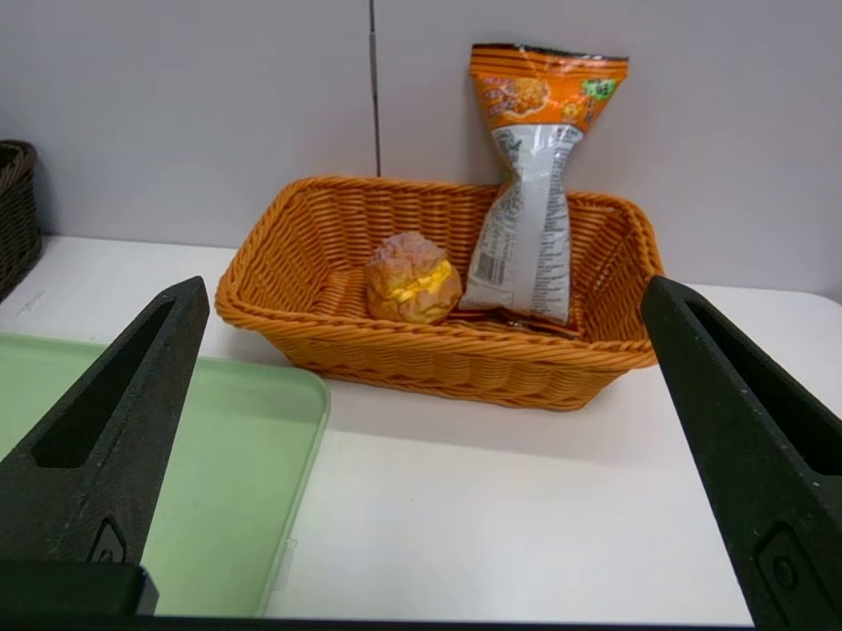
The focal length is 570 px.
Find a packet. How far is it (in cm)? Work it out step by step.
Pixel: (546, 88)
Endpoints: (516, 312), (550, 49)
Size in the image = √((550 − 516)² + (312 − 49)²) = 265 px
Physical size ≈ 18.8 cm
Distance = focal length × physical size ÷ size in the image = 570 × 18.8 ÷ 265 = 40.4 cm
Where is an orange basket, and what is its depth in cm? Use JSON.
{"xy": [488, 360], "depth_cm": 35.6}
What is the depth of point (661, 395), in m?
0.42
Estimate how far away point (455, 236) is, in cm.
49.5
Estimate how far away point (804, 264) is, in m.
0.48
